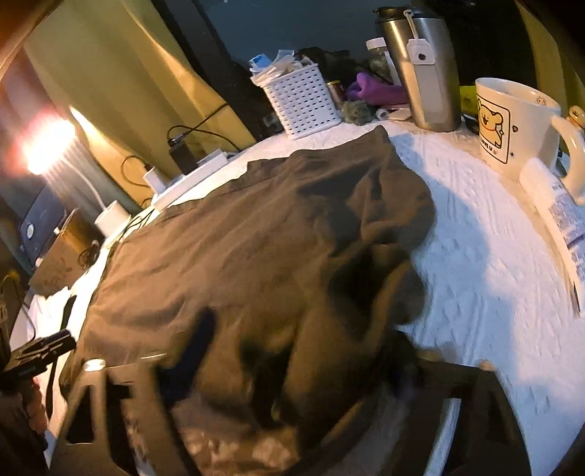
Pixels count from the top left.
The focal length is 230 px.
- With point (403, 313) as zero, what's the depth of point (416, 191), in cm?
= 4.7
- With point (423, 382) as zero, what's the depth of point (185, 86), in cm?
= 25.4
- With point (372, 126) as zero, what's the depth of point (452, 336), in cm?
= -19.1
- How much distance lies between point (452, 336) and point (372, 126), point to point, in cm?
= 30.0
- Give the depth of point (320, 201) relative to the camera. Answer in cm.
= 17.9
